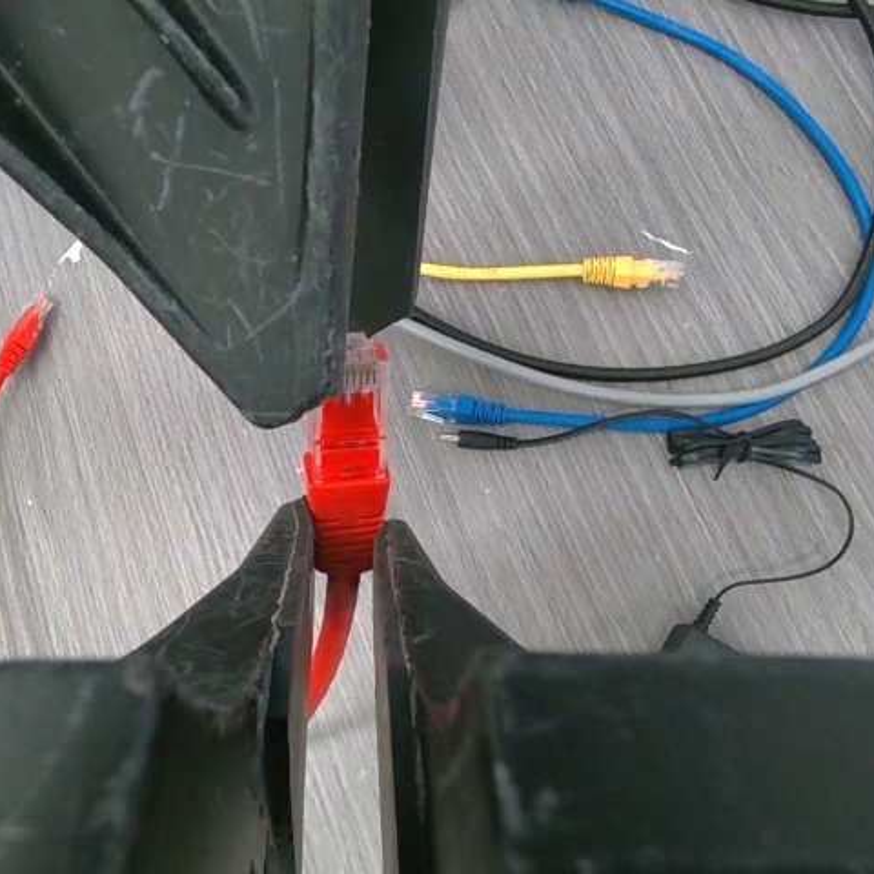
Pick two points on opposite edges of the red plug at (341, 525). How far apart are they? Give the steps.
Physical size ≈ 1.1 cm
Edges: (315, 525), (381, 525)
Size in pixels = 381 − 315 = 66 px
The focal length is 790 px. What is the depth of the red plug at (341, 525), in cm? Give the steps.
Distance = focal length × physical size / size in pixels = 790 × 1.1 / 66 = 13.2 cm
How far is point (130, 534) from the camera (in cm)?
36.6
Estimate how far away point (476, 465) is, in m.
0.357
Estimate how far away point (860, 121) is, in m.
0.377
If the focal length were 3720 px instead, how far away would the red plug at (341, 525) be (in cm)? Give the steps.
Distance = focal length × physical size / size in pixels = 3720 × 1.1 / 66 = 62.0 cm
